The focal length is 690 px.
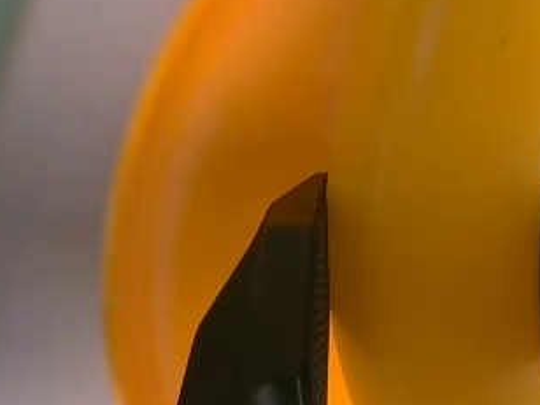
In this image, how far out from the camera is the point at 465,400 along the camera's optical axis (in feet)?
0.367

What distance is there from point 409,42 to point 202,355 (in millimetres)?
53

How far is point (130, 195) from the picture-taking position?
146 mm

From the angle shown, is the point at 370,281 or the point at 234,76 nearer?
the point at 370,281

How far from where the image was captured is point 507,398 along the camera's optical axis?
0.112 m

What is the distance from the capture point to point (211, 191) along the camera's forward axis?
0.493ft

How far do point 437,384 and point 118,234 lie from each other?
0.072 m

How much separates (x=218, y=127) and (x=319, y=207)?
1.69 inches

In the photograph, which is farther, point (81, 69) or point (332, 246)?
point (81, 69)

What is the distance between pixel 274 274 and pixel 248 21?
0.229 ft

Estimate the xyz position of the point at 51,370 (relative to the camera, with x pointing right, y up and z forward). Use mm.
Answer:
(-45, -35, 155)

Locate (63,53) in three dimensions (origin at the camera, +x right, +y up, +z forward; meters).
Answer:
(-0.041, 0.030, 0.143)

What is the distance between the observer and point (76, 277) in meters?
0.153

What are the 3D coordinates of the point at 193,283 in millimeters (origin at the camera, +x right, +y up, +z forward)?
(-16, -17, 153)

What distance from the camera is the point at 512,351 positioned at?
11.1 centimetres

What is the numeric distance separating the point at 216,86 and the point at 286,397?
8.2 cm

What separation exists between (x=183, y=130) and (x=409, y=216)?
59 millimetres

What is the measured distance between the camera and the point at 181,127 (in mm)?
146

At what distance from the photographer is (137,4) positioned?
145mm

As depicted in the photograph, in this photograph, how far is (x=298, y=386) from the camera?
0.081m
